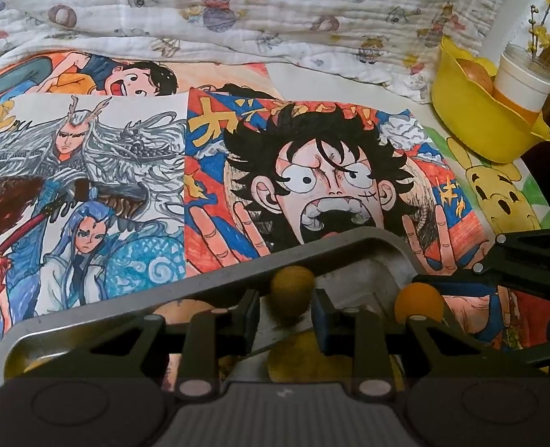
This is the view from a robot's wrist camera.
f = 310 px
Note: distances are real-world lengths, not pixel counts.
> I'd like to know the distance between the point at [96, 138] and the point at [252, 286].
Around 18.5 cm.
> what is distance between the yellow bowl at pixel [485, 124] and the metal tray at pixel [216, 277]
Around 35.8 cm.
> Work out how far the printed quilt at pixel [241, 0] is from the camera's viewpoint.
Around 26.8 cm.
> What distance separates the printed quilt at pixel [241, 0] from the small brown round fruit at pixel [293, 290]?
Around 30.1 cm.
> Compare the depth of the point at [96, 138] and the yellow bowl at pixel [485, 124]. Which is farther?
The yellow bowl at pixel [485, 124].
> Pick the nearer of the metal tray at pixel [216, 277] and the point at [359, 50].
The metal tray at pixel [216, 277].
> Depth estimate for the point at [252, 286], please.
Around 18.7 cm.
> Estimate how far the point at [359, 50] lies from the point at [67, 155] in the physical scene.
Around 37.4 cm.
